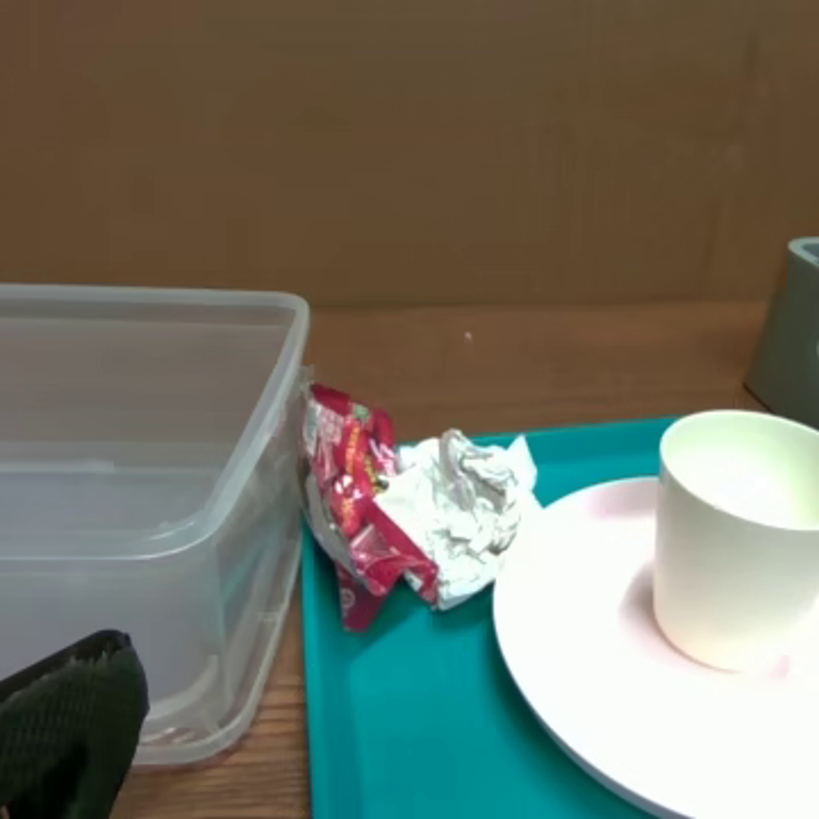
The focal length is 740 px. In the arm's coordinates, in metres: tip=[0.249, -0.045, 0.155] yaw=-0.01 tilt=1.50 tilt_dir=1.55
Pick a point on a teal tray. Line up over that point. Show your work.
Teal tray: at (433, 747)
Spot straight below the gripper: below the picture
Gap right in the picture ≈ -0.011 m
Gap up in the picture ≈ 0.104 m
Picture right, in the arm's axes = (cos(yaw), sin(yaw)) = (cos(-0.01), sin(-0.01)) = (1.000, -0.010)
Picture up, in the arm's axes = (-sin(yaw), cos(yaw)) = (0.010, 1.000)
Move = gap right · picture right + gap up · picture up = -0.011 · (1.000, -0.010) + 0.104 · (0.010, 1.000) = (-0.010, 0.104) m
Target = tip + move = (0.249, -0.045) + (-0.010, 0.104) = (0.239, 0.059) m
Distance to move = √((-0.010)² + 0.104²) = 0.104 m
Lined up before the move (within 0.02 m)? 0.104 ≥ 0.02, so no
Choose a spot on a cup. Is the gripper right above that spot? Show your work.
Cup: at (765, 497)
Spot straight below the gripper: below the picture
Gap right in the picture ≈ 0.118 m
Gap up in the picture ≈ 0.180 m
Picture right, in the arm's axes = (cos(yaw), sin(yaw)) = (cos(-0.01), sin(-0.01)) = (1.000, -0.010)
Picture up, in the arm's axes = (-sin(yaw), cos(yaw)) = (0.010, 1.000)
Move = gap right · picture right + gap up · picture up = 0.118 · (1.000, -0.010) + 0.180 · (0.010, 1.000) = (0.120, 0.179) m
Target = tip + move = (0.249, -0.045) + (0.120, 0.179) = (0.369, 0.134) m
Distance to move = √(0.120² + 0.179²) = 0.216 m
Lined up (within 0.02 m)? 0.216 ≥ 0.02, so no
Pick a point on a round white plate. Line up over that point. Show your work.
Round white plate: at (715, 742)
Spot straight below the gripper: below the picture
Gap right in the picture ≈ 0.091 m
Gap up in the picture ≈ 0.106 m
Picture right, in the arm's axes = (cos(yaw), sin(yaw)) = (cos(-0.01), sin(-0.01)) = (1.000, -0.010)
Picture up, in the arm's axes = (-sin(yaw), cos(yaw)) = (0.010, 1.000)
Move = gap right · picture right + gap up · picture up = 0.091 · (1.000, -0.010) + 0.106 · (0.010, 1.000) = (0.092, 0.105) m
Target = tip + move = (0.249, -0.045) + (0.092, 0.105) = (0.341, 0.060) m
Distance to move = √(0.092² + 0.105²) = 0.140 m
Lined up before the move (within 0.02 m)? 0.140 ≥ 0.02, so no
